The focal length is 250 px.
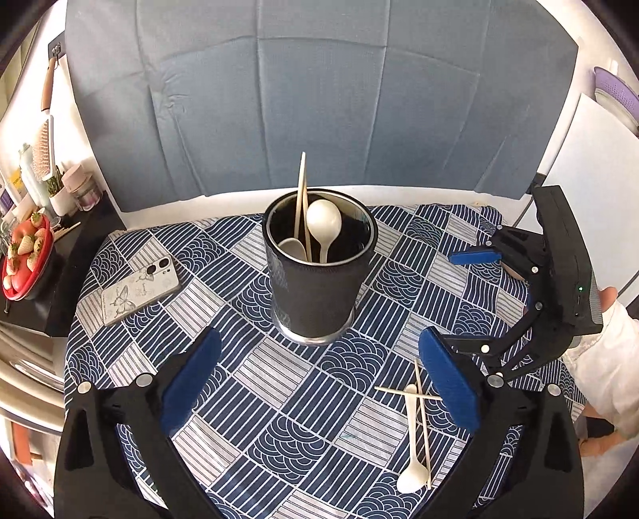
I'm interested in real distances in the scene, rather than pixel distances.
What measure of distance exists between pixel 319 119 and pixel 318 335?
35.2 centimetres

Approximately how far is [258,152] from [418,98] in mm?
320

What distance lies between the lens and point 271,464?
0.206 meters

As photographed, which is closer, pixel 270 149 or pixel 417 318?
pixel 417 318

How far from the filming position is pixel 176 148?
37.3 cm

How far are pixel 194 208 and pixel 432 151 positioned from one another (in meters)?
0.531

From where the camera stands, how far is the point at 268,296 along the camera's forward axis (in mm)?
351

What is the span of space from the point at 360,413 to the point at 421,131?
1.638ft

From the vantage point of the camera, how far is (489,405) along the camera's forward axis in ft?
0.183

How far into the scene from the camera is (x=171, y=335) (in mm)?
293

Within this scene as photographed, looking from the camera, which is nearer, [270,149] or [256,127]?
[256,127]

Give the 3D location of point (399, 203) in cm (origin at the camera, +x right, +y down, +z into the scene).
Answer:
(18.3, -12.7, 52.1)

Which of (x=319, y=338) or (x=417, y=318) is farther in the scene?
(x=417, y=318)

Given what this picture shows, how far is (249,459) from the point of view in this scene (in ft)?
0.679

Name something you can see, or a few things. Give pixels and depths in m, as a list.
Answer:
- black cup (319, 279): 0.202 m
- blue backdrop (319, 100): 0.353 m
- phone (139, 291): 0.320 m
- blue patterned tablecloth (288, 403): 0.259 m

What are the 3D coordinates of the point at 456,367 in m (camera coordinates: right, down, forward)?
(0.054, 0.042, 0.079)

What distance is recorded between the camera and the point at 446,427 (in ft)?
0.776

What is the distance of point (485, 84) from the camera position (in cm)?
32.0
